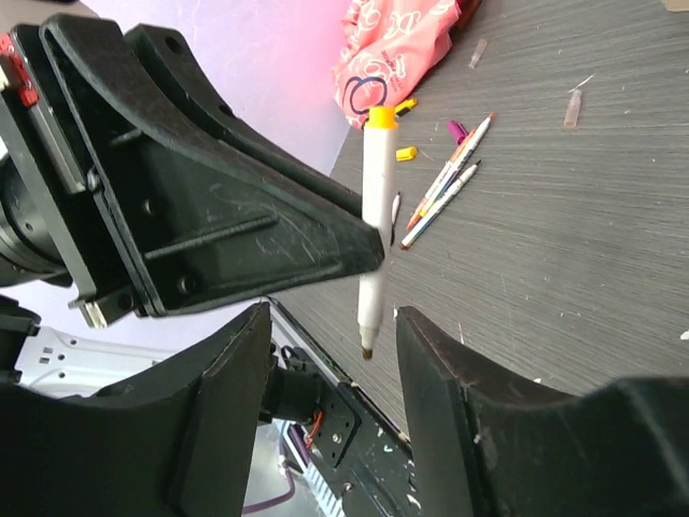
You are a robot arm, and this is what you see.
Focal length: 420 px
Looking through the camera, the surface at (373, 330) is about 15 centimeters away.
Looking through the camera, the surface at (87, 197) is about 14 centimeters away.
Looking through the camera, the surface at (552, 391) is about 7 centimeters away.
